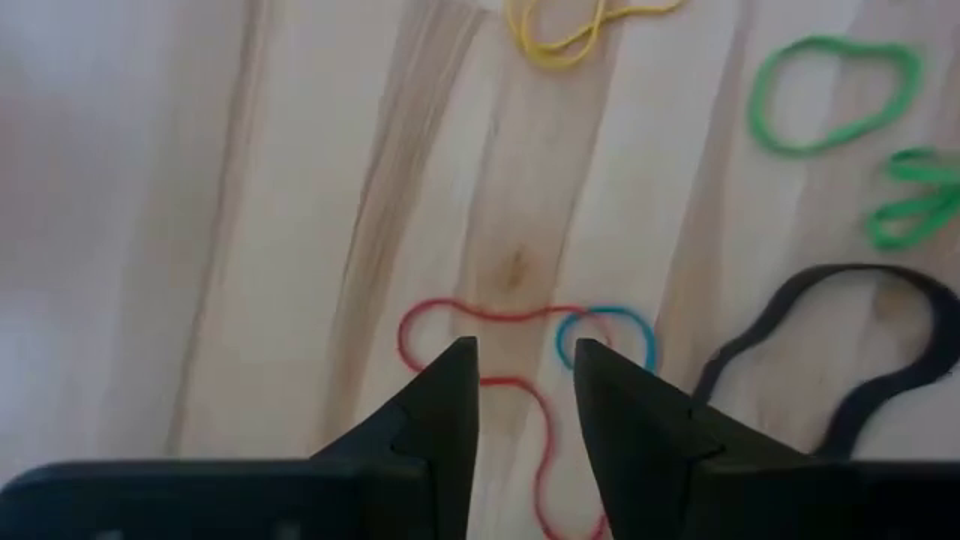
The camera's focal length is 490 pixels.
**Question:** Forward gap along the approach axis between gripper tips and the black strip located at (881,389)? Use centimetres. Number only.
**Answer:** 8.2

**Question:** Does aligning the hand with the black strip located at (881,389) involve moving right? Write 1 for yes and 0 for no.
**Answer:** 1

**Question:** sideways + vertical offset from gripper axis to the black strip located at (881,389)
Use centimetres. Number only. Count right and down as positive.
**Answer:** [16.1, 6.2]

